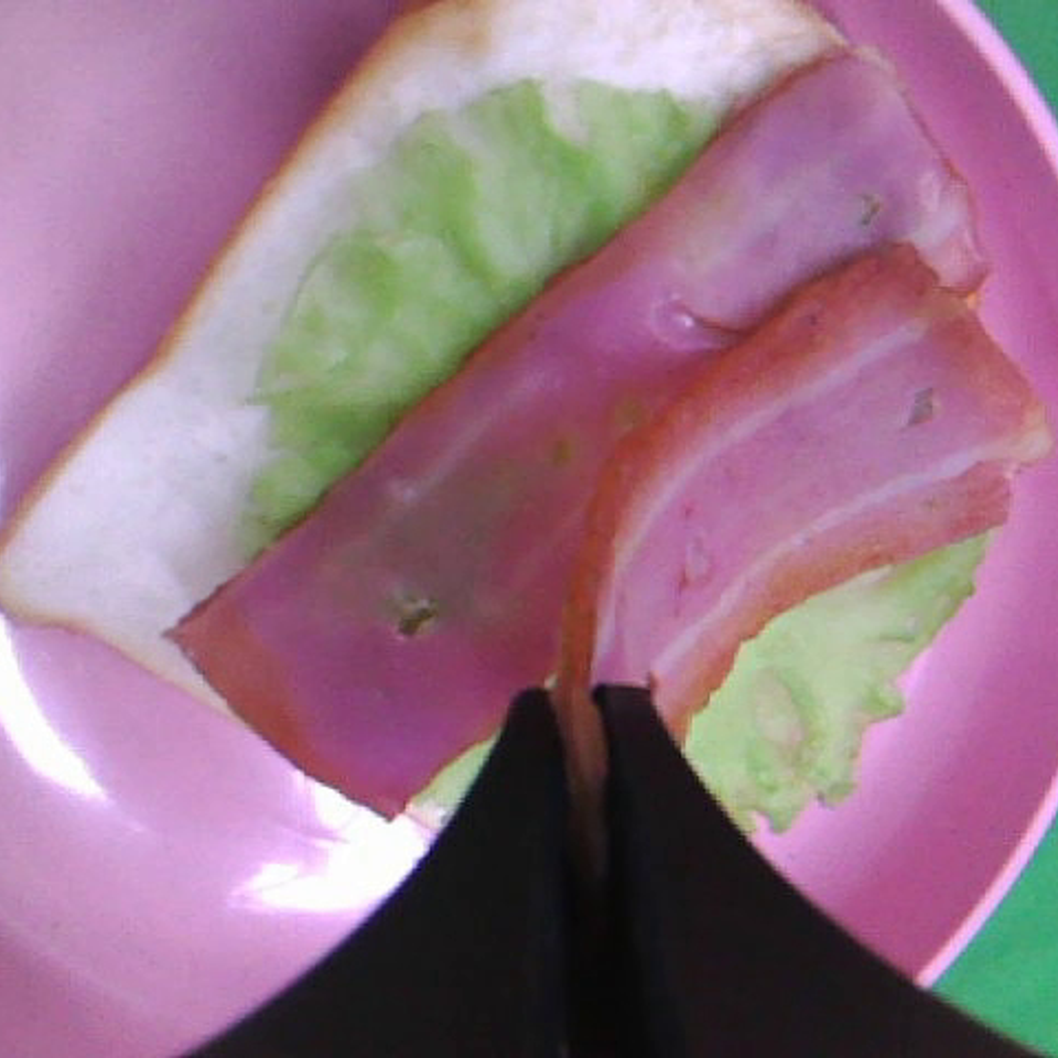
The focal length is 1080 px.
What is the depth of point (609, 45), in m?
0.147
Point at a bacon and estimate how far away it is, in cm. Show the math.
Pixel: (375, 640)
Endpoints: (270, 737), (924, 136)
Apparent size = sqrt((924 - 270)**2 + (737 - 136)**2) = 888 px
True size ~ 12.3 cm
Distance from the camera = focal length * true size / apparent size = 1080 * 12.3 / 888 = 15.0 cm
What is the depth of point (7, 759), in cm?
16.3
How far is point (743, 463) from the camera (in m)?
0.146
